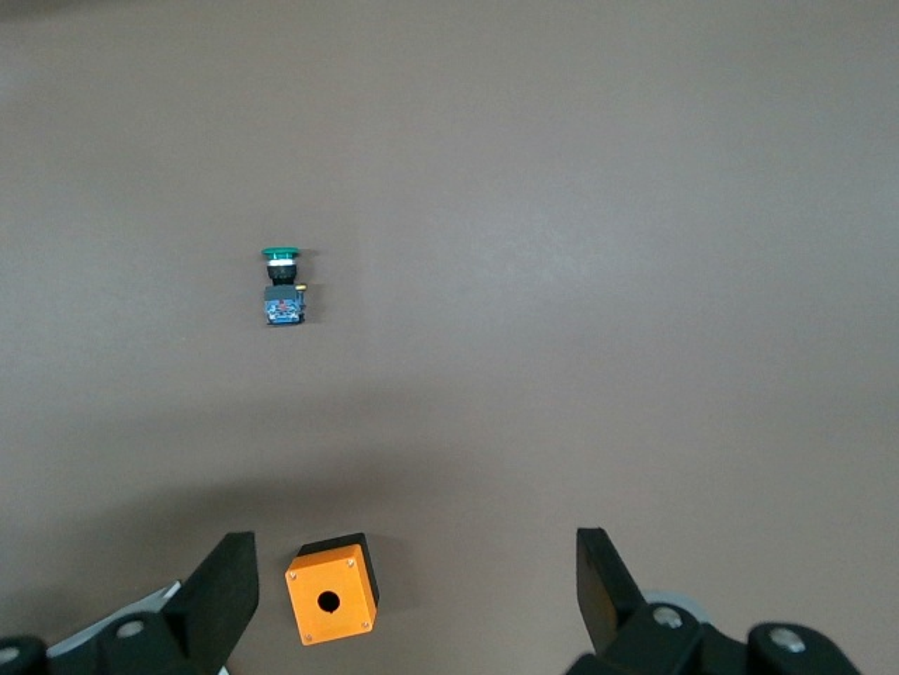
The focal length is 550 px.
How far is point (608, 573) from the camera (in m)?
0.12
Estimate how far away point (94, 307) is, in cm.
58.3
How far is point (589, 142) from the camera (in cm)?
57.6
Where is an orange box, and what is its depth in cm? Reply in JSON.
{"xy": [332, 587], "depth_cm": 53.9}
